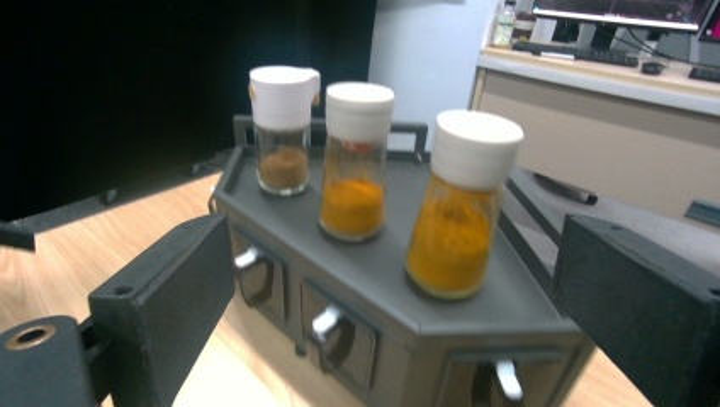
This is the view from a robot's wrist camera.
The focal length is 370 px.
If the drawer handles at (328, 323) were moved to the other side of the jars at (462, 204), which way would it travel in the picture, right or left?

right

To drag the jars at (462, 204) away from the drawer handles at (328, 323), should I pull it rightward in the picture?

yes

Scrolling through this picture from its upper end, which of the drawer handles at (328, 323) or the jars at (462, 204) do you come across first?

the jars

